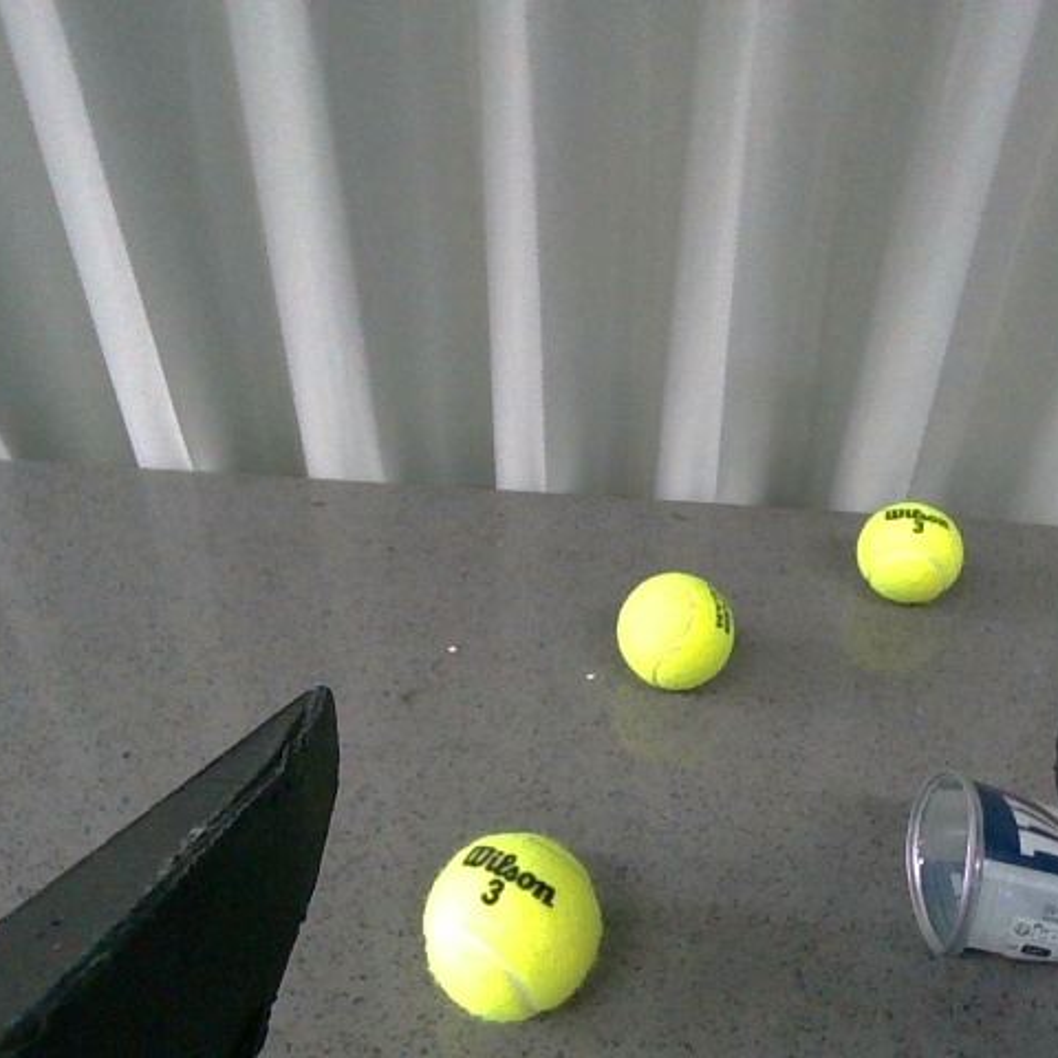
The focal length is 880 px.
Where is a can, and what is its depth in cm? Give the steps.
Location: (995, 876)
Edges: (1008, 954), (1021, 798)
Span in the image = √((1021 - 1008)² + (954 - 798)²) = 157 px
True span ≈ 5.9 cm
Distance from the camera = focal length × true span / span in the image = 880 × 5.9 / 157 = 33.1 cm
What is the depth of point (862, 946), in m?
0.379
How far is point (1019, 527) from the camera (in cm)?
72.1
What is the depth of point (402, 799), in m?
0.433
